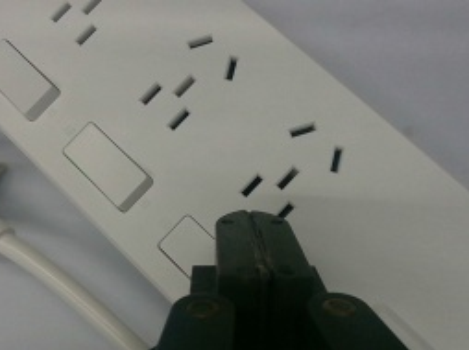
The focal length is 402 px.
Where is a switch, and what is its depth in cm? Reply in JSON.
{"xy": [187, 244], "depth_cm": 12.1}
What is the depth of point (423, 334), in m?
0.11
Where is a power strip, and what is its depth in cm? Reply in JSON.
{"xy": [211, 118], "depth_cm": 12.5}
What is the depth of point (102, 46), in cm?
13.1
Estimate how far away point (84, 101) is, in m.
0.13
